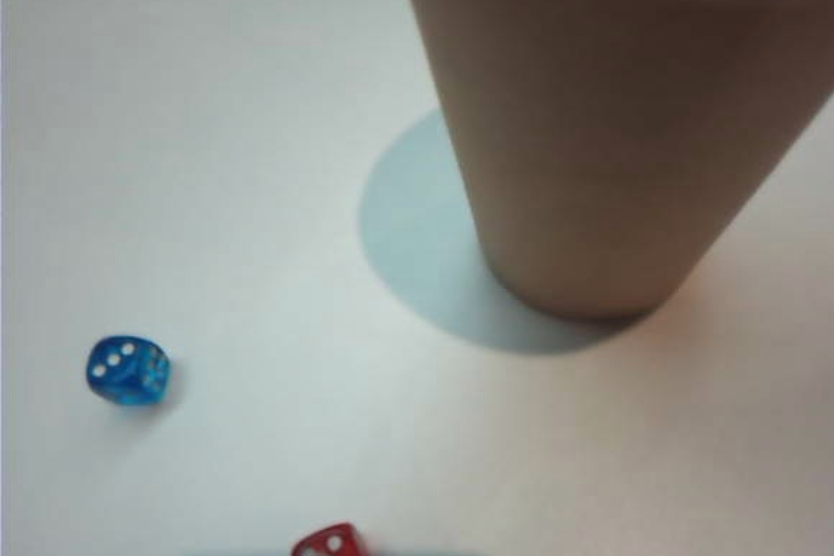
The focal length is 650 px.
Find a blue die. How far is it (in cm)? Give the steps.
Location: (125, 367)
Edge pixels: (127, 336), (127, 404)
Span in pixels = 404 - 336 = 68 px
Real span ~ 1.4 cm
Distance from the camera = focal length * real span / span in pixels = 650 * 1.4 / 68 = 13.4 cm
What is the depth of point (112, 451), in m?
0.138
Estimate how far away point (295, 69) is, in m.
0.182
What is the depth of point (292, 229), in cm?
16.0
